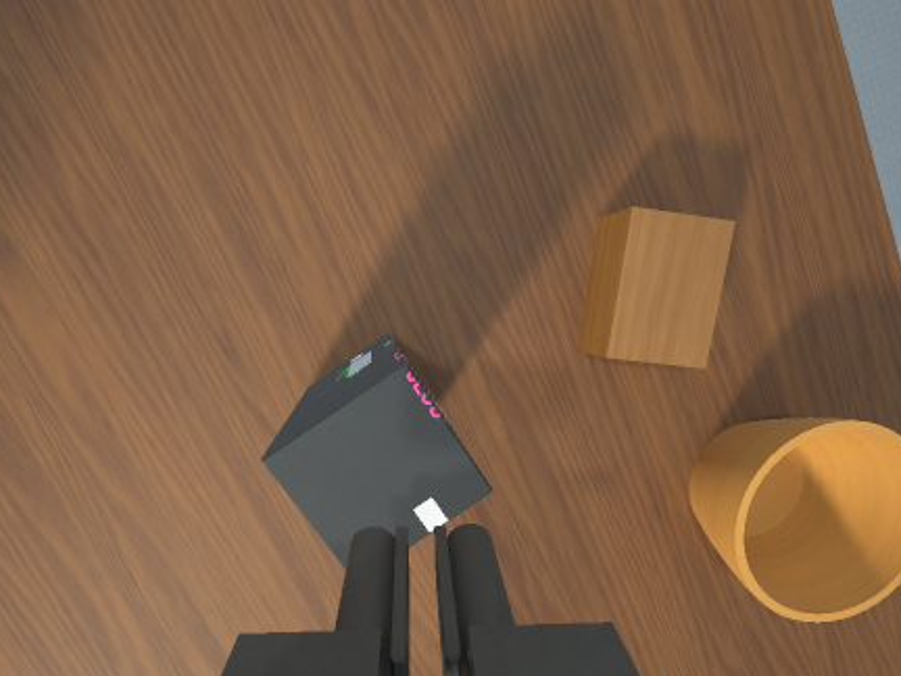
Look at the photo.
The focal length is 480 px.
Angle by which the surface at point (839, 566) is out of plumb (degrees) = 14
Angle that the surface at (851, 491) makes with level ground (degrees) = 74
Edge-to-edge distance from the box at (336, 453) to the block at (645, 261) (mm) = 90
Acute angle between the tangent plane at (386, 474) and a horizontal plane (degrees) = 0
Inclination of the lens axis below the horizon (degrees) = 79
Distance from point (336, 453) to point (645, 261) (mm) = 191
